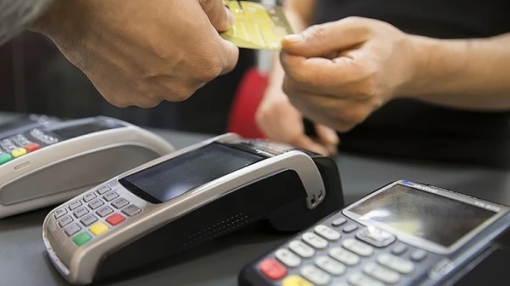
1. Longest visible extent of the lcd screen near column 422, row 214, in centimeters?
Looks like 7.5 centimeters.
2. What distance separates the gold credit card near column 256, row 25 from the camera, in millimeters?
602 millimeters.
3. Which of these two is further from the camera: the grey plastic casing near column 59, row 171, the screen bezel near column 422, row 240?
The grey plastic casing sits farther back.
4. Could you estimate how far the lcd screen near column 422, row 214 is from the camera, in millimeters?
Approximately 467 millimeters.
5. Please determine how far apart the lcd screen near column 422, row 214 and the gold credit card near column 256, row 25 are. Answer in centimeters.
I'd say 20.0 centimeters.
